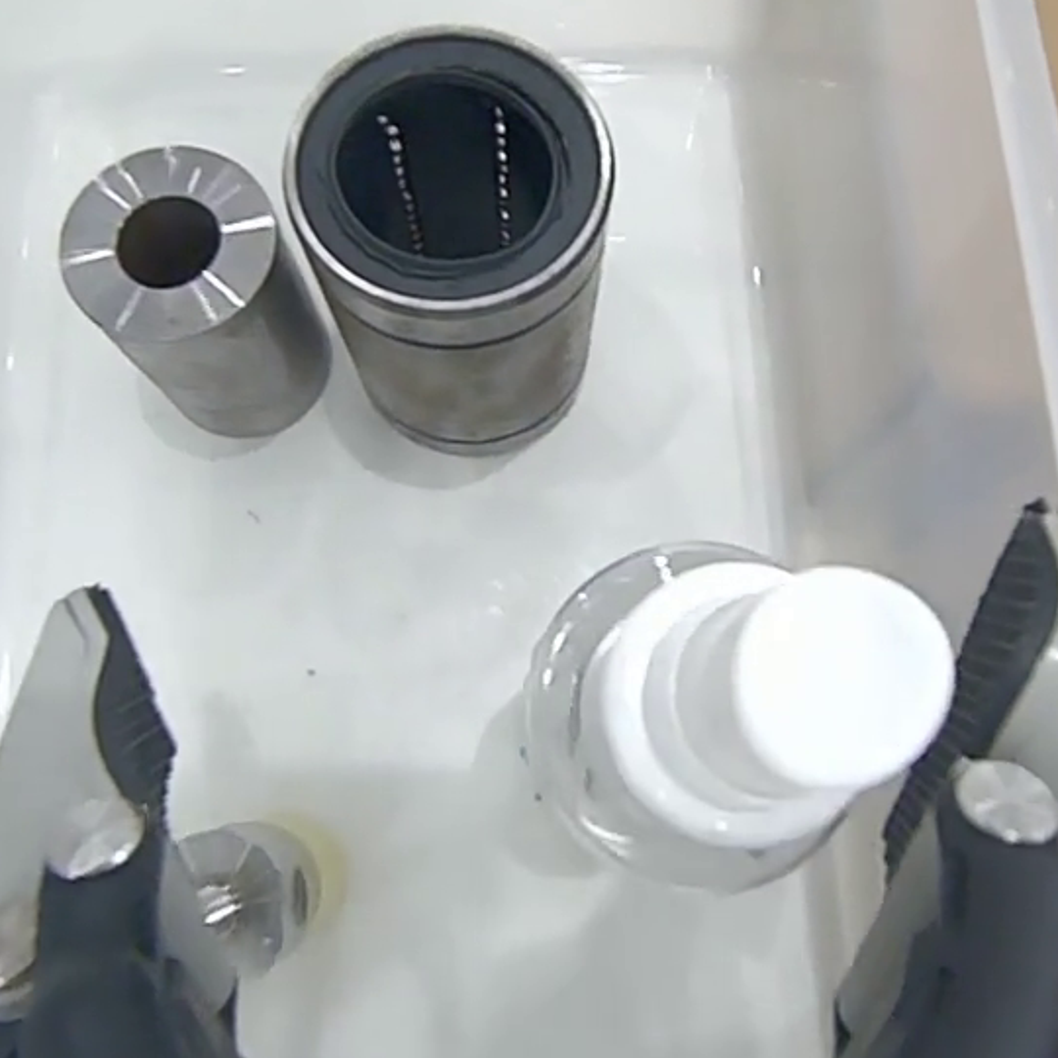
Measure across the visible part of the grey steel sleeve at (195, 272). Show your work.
True size ≈ 5.7 cm
Endpoints: (99, 172), (314, 397)
Size in pixels = √((314 − 99)² + (397 − 172)²) = 311 px
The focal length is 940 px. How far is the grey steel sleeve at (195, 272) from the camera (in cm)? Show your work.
Distance from the camera = focal length × true size / size in pixels = 940 × 5.7 / 311 = 17.2 cm
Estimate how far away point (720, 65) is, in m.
0.23
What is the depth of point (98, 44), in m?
0.21
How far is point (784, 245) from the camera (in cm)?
21.4
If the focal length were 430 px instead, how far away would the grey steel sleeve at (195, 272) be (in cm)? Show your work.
Distance from the camera = focal length × true size / size in pixels = 430 × 5.7 / 311 = 7.9 cm
